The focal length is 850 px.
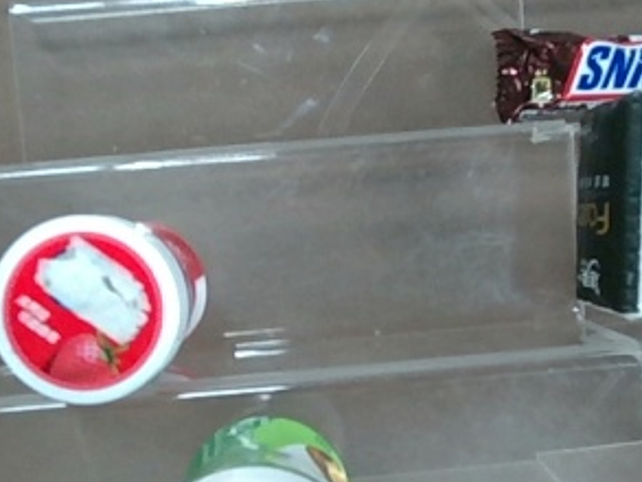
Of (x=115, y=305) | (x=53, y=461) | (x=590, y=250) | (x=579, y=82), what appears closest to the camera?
(x=115, y=305)

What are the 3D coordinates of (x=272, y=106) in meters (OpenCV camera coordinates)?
(-0.023, -0.065, 0.414)

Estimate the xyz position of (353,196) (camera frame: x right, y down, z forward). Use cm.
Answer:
(1.3, -1.7, 32.9)

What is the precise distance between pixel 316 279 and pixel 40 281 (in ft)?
0.39

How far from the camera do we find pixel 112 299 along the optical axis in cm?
24.1

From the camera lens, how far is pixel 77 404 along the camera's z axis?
0.26m

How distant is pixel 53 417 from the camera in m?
0.26

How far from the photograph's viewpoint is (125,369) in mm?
242

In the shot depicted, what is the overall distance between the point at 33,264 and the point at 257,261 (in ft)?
0.35

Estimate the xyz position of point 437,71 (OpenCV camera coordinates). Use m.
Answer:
(0.057, -0.083, 0.415)

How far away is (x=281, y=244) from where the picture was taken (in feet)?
1.08

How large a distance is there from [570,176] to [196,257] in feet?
0.49

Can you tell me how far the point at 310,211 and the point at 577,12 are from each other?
0.612 ft

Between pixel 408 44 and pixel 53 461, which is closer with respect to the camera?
pixel 53 461

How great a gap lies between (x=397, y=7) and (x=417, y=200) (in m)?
0.13

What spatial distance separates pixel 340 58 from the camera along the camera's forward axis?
414 mm

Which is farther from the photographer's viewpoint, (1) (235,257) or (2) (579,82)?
(2) (579,82)

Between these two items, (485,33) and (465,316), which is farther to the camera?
(485,33)

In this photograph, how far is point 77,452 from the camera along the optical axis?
0.26m

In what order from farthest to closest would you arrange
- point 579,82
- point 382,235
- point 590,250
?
point 579,82
point 382,235
point 590,250

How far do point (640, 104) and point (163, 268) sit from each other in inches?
6.31

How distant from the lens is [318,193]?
32.9 centimetres

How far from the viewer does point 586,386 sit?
266mm
